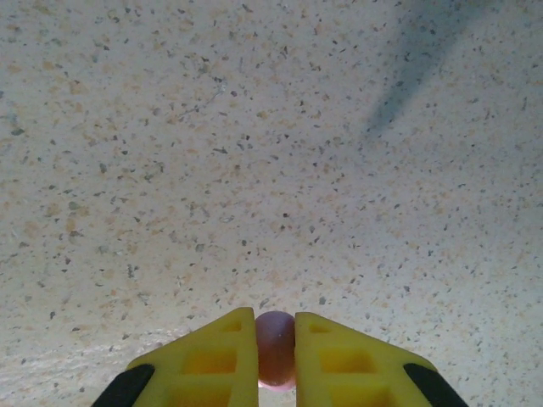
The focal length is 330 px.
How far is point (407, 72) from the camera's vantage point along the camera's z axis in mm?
160

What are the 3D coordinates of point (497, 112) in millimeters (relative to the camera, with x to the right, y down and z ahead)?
(127, -54, 186)

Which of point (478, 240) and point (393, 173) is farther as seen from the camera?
point (478, 240)

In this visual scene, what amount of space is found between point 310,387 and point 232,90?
10.7 centimetres

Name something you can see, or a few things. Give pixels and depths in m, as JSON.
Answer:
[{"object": "lilac-pink earbud", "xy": [275, 346], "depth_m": 0.085}]

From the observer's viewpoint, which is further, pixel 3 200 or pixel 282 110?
pixel 282 110

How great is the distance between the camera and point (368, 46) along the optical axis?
0.492ft

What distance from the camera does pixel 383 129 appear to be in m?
0.16

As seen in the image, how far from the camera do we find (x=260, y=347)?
8.1 centimetres

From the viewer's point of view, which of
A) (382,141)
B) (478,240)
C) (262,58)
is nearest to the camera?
(262,58)

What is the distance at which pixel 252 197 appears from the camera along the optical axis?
135 mm

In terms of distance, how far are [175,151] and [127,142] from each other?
0.64 inches

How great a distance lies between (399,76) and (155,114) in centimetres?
11.3

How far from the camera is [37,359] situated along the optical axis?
110mm

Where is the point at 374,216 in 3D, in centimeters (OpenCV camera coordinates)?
(4.9, 0.5, 15.9)

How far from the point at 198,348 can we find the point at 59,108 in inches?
3.54

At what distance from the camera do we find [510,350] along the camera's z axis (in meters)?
0.21

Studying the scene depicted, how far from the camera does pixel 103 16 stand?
110mm
